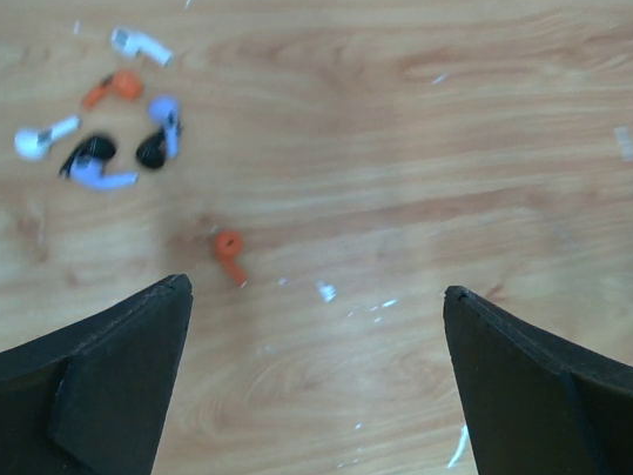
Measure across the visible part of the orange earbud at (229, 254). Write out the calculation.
Real size: about 2.7 cm
Edges: (227, 230), (231, 277)
Size in pixels = sqrt((231 - 227)^2 + (277 - 230)^2) = 47 px
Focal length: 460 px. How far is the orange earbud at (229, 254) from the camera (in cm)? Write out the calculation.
Distance = focal length * real size / size in pixels = 460 * 2.7 / 47 = 26.4 cm
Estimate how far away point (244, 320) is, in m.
0.270
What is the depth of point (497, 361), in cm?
10.4
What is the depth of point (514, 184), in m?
0.315
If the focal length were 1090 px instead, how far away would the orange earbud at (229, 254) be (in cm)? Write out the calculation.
Distance = focal length * real size / size in pixels = 1090 * 2.7 / 47 = 62.6 cm
